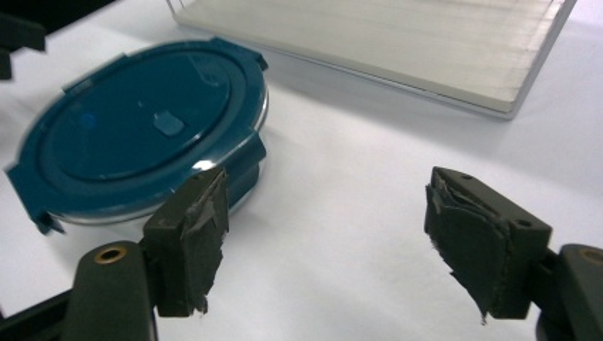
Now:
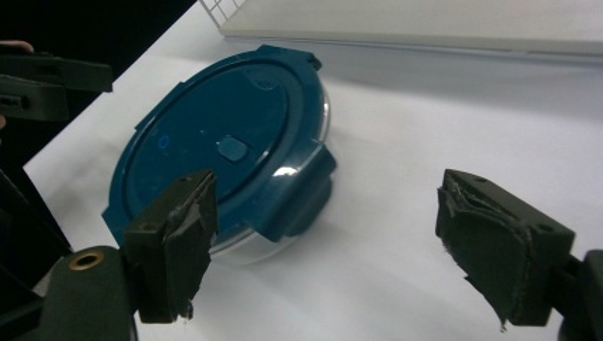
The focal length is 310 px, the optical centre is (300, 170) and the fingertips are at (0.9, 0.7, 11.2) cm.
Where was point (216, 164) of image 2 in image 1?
[150, 135]
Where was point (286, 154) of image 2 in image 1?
[221, 136]
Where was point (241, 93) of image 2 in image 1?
[185, 75]
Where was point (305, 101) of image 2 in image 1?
[246, 94]
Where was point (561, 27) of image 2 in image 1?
[461, 80]
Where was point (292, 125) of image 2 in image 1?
[230, 112]
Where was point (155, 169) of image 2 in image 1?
[80, 133]
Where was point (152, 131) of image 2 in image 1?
[83, 92]
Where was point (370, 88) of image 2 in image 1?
[306, 98]
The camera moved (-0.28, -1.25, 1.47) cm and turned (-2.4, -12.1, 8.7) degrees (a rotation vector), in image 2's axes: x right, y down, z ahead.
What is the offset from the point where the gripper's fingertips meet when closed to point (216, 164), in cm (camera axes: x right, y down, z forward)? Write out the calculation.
Match in image 1: (150, 135)
Lens distortion: small
Corrected for the turn = (150, 135) rotated by (2.4, 12.1, -8.7) degrees = (220, 142)
Shift in y = 142 − 164 = -22 px
Pixels from centre = 142 − 170 = -28 px
Depth = (focal length × move down − pixels from centre × move ahead) / shift = (310 × (-1.25) − (-28) × 1.47) / (-22) = (-387.5 − (-41.16)) / (-22) = -346.34 / (-22) = 15.7 cm
Right of the camera = (x − centre x) × depth / focal length = (216 − 300) × 15.7 / 310 = -4.3 cm
Down from the camera = (y − centre y) × depth / focal length = (164 − 170) × 15.7 / 310 = -0.3 cm
From the fingertips = (right, down, depth) − fingertips = (-4.3, -0.3, 15.7) − (0.9, 0.7, 11.2) = (-5.2, -1.0, 4.5) cm
Is that point where the fingertips would close? no
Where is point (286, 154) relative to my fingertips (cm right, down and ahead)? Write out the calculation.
Match in image 1: (221, 136)
Lens distortion: small
Corrected for the turn = (221, 136) rotated by (2.4, 12.1, -8.7) degrees = (283, 131)
Shift in y = 131 − 154 = -23 px
Pixels from centre = 131 − 170 = -39 px
Depth = (focal length × move down − pixels from centre × move ahead) / shift = (310 × (-1.25) − (-39) × 1.47) / (-23) = (-387.5 − (-57.33)) / (-23) = -330.17 / (-23) = 14.4 cm
Right of the camera = (x − centre x) × depth / focal length = (286 − 300) × 14.4 / 310 = -0.7 cm
Down from the camera = (y − centre y) × depth / focal length = (154 − 170) × 14.4 / 310 = -0.7 cm
From the fingertips = (right, down, depth) − fingertips = (-0.7, -0.7, 14.4) − (0.9, 0.7, 11.2) = (-1.6, -1.4, 3.2) cm
Is that point where the fingertips would close? no
